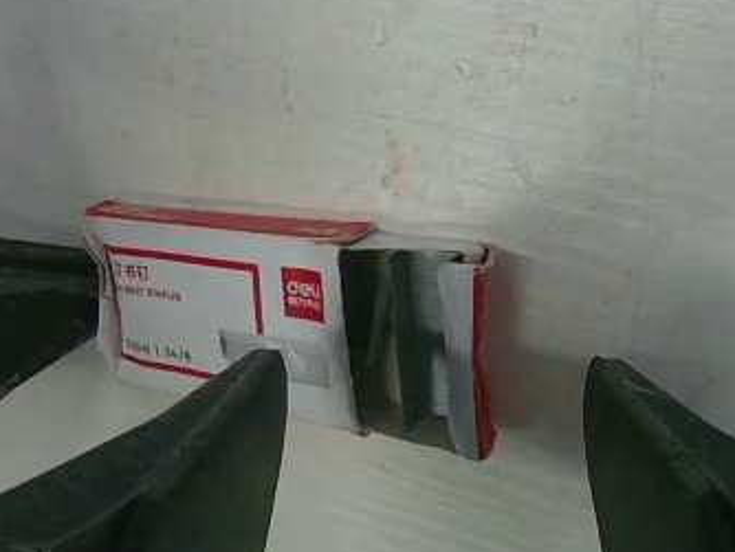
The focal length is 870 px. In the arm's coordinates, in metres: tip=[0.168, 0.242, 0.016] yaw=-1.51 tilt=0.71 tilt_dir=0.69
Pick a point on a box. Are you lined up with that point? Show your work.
Box: at (370, 311)
Where the gripper would land if lowered vertically: (450, 358)
Offset right in the image ≈ -0.017 m
Offset up in the image ≈ 0.006 m
Image right, in the arm's axes = (cos(yaw), sin(yaw)) = (cos(-1.51), sin(-1.51)) = (0.061, -0.998)
Image up, in the arm's axes = (-sin(yaw), cos(yaw)) = (0.998, 0.061)
Move = offset right · image right + offset up · image up = -0.017 · (0.061, -0.998) + 0.006 · (0.998, 0.061) = (0.005, 0.017) m
Target = tip + move = (0.168, 0.242) + (0.005, 0.017) = (0.173, 0.259) m
Distance to move = √(0.005² + 0.017²) = 0.018 m
Lined up (within 0.02 m)? 0.018 < 0.02, so yes
